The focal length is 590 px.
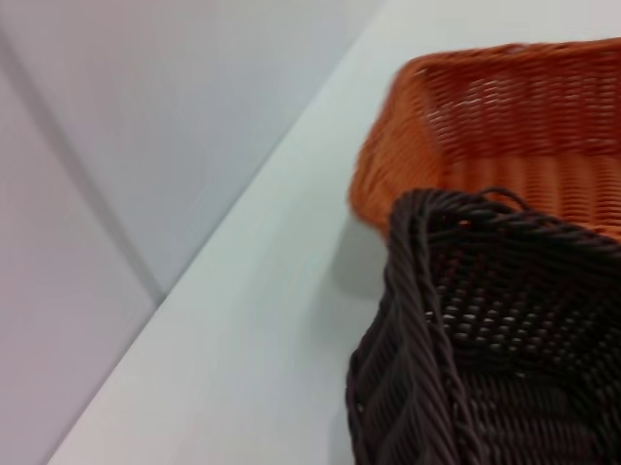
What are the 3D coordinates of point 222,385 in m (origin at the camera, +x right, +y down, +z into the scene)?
(-0.067, 0.116, 0.452)

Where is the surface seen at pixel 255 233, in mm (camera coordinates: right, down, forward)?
(-52, 1, 563)

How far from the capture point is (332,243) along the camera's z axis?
20.72 inches

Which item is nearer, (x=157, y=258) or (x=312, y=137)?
(x=157, y=258)

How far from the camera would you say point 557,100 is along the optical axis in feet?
1.700

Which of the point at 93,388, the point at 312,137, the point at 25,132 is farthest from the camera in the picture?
the point at 312,137

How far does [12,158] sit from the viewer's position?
1.266 ft

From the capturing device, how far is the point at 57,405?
0.452 metres

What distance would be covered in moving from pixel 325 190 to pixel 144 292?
7.64 inches

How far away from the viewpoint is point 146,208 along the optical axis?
1.624 feet

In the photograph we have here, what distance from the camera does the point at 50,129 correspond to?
1.329 ft

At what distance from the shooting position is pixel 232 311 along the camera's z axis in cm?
50.3

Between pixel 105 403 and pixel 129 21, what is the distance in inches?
11.61

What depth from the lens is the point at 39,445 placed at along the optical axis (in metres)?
0.442

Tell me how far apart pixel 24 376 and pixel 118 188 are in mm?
153

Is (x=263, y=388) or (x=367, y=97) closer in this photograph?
(x=263, y=388)

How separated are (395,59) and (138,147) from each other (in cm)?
36.1

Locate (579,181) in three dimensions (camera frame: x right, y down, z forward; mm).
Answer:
(225, -43, 506)

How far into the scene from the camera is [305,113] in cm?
68.0

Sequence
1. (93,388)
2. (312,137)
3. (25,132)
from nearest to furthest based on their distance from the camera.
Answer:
(25,132) < (93,388) < (312,137)

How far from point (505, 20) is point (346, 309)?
0.434 meters

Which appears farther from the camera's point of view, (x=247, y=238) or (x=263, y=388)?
(x=247, y=238)

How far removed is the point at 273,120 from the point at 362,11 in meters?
0.225
